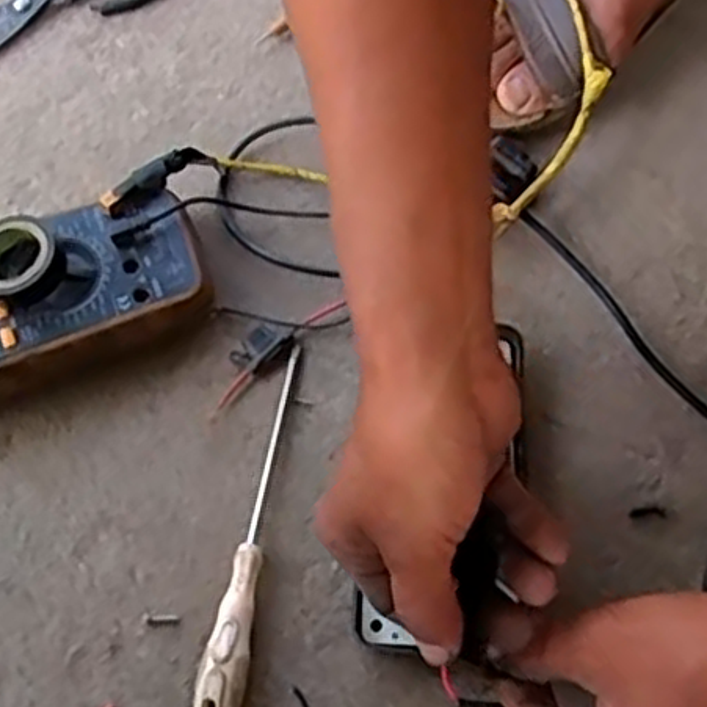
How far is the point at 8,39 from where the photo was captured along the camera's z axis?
2.157 ft

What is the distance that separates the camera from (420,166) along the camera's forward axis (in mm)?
369

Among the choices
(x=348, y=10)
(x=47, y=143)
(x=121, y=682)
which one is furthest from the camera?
(x=47, y=143)

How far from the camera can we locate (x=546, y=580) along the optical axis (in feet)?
1.31

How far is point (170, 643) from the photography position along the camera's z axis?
51.3 cm

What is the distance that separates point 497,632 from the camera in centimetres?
42.0

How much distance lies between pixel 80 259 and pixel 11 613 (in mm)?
197

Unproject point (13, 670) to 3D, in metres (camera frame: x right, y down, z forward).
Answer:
(-0.178, 0.164, 0.515)

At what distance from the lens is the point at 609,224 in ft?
1.90

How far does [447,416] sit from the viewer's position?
0.37 meters

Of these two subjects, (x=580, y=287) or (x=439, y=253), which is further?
(x=580, y=287)

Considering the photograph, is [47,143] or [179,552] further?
[47,143]

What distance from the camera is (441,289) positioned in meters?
0.37

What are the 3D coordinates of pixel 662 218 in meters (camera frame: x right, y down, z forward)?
(0.186, -0.082, 0.582)

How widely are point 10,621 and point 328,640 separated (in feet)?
0.56

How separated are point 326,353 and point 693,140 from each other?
26.6cm

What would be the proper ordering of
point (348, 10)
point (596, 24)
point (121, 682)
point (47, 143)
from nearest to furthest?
point (348, 10), point (121, 682), point (596, 24), point (47, 143)

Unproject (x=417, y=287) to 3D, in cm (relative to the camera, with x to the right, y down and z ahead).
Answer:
(2.4, -2.6, 37.0)

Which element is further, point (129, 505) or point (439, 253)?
point (129, 505)

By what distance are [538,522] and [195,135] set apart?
1.146 feet

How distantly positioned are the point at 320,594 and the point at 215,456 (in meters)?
0.10

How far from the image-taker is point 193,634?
1.681ft

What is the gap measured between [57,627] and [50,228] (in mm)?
220
